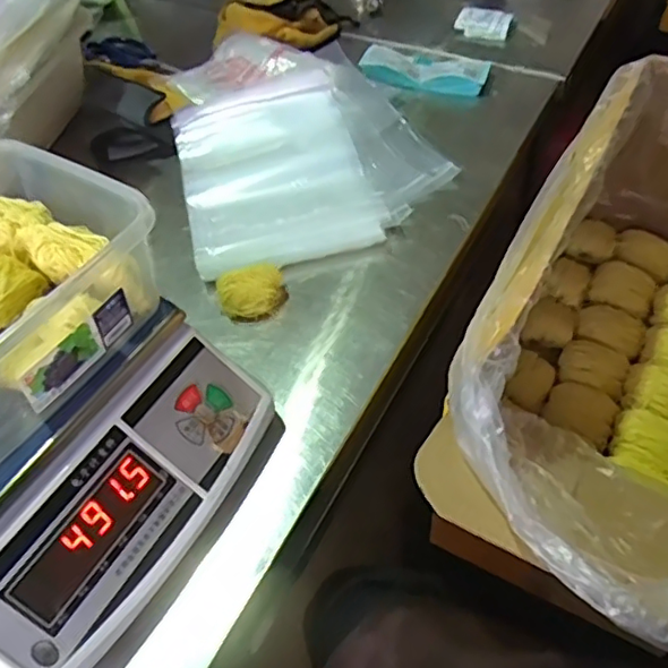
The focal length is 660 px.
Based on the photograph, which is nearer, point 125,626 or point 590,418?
point 125,626

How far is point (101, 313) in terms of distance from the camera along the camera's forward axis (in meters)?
0.46

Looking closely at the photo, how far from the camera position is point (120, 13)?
116.5 centimetres

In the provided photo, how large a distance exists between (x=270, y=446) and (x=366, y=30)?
31.15 inches

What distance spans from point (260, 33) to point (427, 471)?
2.486 feet

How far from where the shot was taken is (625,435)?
24.52 inches

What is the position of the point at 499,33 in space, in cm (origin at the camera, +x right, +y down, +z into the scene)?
(25.0, -45.3, 99.3)

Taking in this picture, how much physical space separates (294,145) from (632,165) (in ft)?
1.31

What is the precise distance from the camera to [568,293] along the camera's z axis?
0.75m

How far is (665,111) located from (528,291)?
0.38 m

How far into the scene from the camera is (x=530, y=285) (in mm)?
483

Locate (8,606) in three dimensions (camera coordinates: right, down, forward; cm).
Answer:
(-20.8, 17.4, 42.2)

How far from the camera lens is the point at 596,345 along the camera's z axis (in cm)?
70.1

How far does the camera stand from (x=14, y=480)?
44.3 cm

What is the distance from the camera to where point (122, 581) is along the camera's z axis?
1.522 feet

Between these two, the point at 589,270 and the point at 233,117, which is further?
the point at 233,117

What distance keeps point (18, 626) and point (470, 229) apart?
1.830ft

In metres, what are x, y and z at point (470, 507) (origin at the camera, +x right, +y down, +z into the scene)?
(0.094, 0.120, 0.456)

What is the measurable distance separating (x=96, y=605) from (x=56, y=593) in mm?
29

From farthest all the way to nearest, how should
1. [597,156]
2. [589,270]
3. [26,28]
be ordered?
1. [589,270]
2. [26,28]
3. [597,156]

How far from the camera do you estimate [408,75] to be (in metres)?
0.92

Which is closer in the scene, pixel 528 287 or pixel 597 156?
pixel 528 287

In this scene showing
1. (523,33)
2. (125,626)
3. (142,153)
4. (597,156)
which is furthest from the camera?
(523,33)
